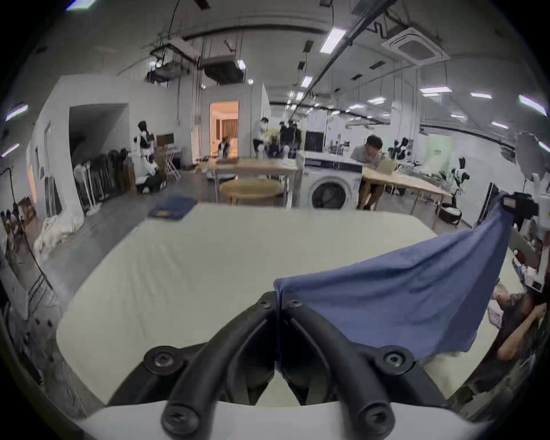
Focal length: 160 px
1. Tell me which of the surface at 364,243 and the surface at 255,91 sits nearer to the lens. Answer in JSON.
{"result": "surface at 364,243"}
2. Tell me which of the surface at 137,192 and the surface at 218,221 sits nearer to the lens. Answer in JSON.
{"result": "surface at 218,221"}
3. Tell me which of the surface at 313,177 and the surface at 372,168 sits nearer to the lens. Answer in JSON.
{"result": "surface at 313,177"}
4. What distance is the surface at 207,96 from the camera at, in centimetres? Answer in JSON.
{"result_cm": 459}
